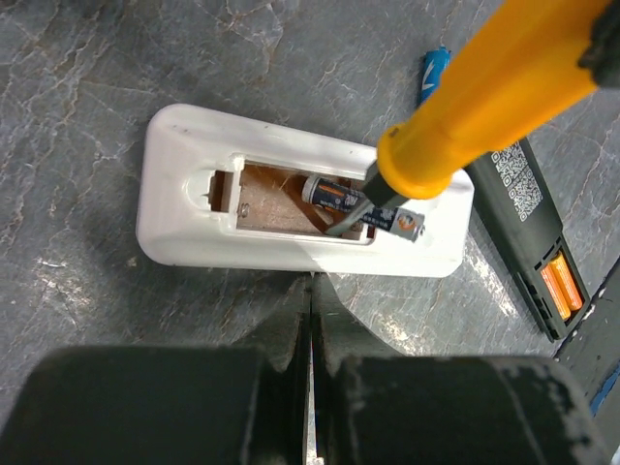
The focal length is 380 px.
<question>So if I just push forward from here, do I pass within 0.8 in of the battery at (329, 194)?</question>
<answer>no</answer>
<question>From the fingertips, how far forward (along the gripper axis) is the battery at (329, 194)? Reply in plain English.</question>
<answer>0.4 in from the fingertips.</answer>
<question>Are my finger tips less than 2 in off from the screwdriver at (483, 98)?</question>
<answer>no</answer>
<question>Checking: how far is the white remote at (194, 194) from my camera right now? Reply in plain English.</question>
<answer>That's 4.4 in.</answer>
<question>Identify whether the white remote at (194, 194) is left or right of the gripper in the image. Reply in plain English.</question>
<answer>left</answer>
